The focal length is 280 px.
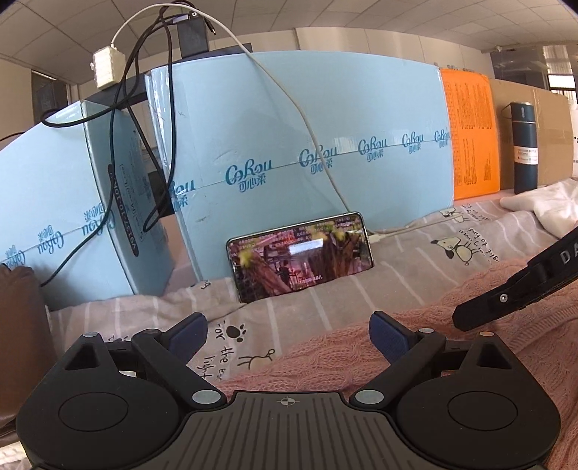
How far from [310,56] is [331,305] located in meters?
0.28

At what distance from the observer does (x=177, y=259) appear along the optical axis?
0.46m

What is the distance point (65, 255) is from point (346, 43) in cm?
444.6

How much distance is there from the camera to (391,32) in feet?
11.35

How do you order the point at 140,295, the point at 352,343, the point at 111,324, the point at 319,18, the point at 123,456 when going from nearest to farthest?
the point at 123,456, the point at 352,343, the point at 111,324, the point at 140,295, the point at 319,18

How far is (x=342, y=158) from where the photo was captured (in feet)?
1.07

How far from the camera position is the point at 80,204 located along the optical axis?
237 millimetres

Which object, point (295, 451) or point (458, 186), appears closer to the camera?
point (295, 451)

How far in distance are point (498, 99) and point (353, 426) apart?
0.71 metres

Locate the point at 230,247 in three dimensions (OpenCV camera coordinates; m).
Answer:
(-0.061, 0.013, 0.286)

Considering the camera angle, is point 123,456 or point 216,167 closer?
point 123,456

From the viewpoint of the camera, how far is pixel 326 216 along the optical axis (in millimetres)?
330

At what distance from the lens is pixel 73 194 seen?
23.2cm

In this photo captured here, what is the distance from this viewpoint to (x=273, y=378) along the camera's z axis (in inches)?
5.81

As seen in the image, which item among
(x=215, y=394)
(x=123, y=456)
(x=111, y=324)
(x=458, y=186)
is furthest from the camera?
(x=458, y=186)

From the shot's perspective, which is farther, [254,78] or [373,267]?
[373,267]

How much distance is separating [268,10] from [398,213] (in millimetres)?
3500

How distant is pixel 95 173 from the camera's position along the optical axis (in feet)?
0.77

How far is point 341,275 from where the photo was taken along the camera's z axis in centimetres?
30.2

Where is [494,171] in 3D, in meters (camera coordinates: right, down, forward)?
(0.467, -0.151, 0.496)

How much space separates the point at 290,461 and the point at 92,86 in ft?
14.67

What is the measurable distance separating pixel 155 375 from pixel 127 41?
12.161 feet

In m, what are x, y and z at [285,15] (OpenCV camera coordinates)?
(-0.044, -2.846, 2.773)
